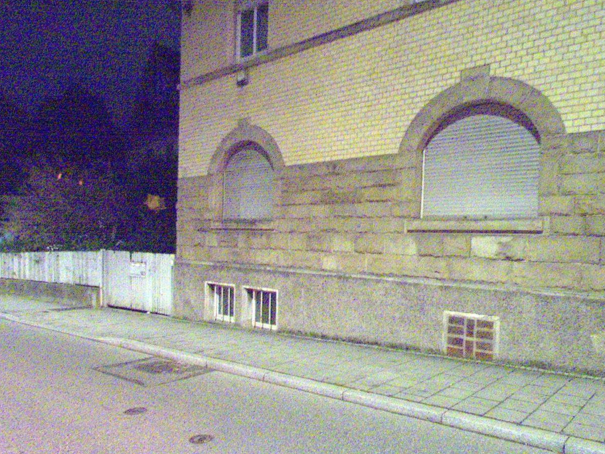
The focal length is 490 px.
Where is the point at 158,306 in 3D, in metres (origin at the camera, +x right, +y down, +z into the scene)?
(-3.36, 1.80, 11.61)

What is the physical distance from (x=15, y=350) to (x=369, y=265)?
579cm

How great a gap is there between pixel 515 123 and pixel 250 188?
16.8 ft

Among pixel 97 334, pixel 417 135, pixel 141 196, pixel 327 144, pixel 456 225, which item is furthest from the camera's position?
pixel 141 196

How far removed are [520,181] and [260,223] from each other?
4625mm

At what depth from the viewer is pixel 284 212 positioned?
28.7ft

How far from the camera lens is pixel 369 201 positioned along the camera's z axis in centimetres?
751

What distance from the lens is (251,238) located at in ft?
30.5

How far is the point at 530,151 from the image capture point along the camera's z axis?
6.12m

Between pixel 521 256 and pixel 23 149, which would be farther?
pixel 23 149

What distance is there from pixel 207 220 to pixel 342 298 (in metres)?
3.88

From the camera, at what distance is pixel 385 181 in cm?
730

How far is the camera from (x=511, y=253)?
5967 mm

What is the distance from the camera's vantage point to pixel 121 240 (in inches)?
736

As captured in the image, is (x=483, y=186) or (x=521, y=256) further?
(x=483, y=186)

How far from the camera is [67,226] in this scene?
1710cm

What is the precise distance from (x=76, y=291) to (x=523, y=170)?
12.5 metres

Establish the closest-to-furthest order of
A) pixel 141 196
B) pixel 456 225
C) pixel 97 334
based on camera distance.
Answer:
pixel 456 225 < pixel 97 334 < pixel 141 196

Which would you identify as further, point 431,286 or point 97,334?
point 97,334

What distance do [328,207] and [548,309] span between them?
3.68 metres

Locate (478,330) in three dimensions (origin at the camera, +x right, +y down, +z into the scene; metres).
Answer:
(2.24, 1.28, 6.14)

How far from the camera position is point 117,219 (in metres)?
17.8

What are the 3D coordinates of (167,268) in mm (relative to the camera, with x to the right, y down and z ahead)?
(-3094, 924, 11418)
